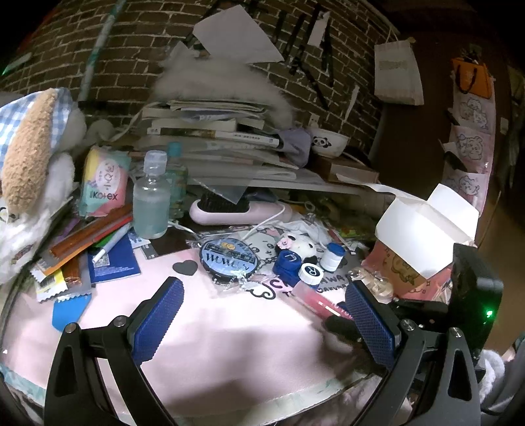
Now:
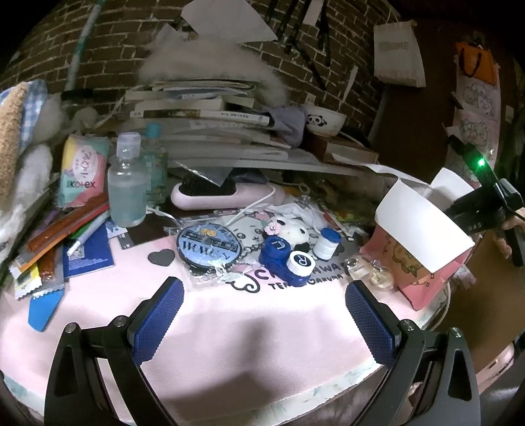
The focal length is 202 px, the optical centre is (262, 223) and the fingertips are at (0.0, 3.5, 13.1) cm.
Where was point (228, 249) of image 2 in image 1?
[247, 261]
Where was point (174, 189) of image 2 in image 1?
[192, 205]
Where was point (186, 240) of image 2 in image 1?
[209, 252]
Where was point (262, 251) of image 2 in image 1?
[276, 263]
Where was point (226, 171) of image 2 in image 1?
[241, 190]
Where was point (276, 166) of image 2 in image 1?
[286, 186]
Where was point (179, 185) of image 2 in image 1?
[198, 202]
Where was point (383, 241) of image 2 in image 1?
[383, 254]
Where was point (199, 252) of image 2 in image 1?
[222, 263]
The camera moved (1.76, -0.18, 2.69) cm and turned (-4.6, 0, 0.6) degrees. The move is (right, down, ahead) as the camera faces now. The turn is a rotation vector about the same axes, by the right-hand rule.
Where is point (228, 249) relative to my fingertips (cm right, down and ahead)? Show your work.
In image 1: (247, 261)
Lens distortion: small
With the camera's turn undone = (247, 261) rotated by (4.6, 0, -0.6) degrees = (247, 245)
Shift in x = 247 − 228 = 19 px
Pixels from centre = 247 − 262 = -15 px
Depth = (focal length × move right − pixels from centre × move ahead) ÷ shift = (202 × 1.76 − (-15) × 2.69) ÷ 19 = (355.52 − (-40.35)) ÷ 19 = 395.87 ÷ 19 = 20.8 cm
Right of the camera = (x − centre x) × depth ÷ focal length = (228 − 262) × 20.8 ÷ 202 = -3.5 cm
Down from the camera = (y − centre y) × depth ÷ focal length = (249 − 223) × 20.8 ÷ 202 = 2.7 cm
From the fingertips = (right, down, depth) − fingertips = (-3.5, 2.7, 20.8) − (0.0, 3.5, 13.1) = (-3.5, -0.8, 7.7) cm
If I closed now, would that point be between the fingertips? no
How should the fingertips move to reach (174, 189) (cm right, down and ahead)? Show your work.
In image 1: (192, 205)
Lens distortion: too large to triangulate
Depth ≈ 25.6 cm
Right of the camera ≈ -12.0 cm
Down from the camera ≈ -4.7 cm
From the fingertips = (right, down, depth) − fingertips = (-12.0, -4.7, 25.6) − (0.0, 3.5, 13.1) = (-12.0, -8.2, 12.5) cm
If I closed now, would that point be between the fingertips? no
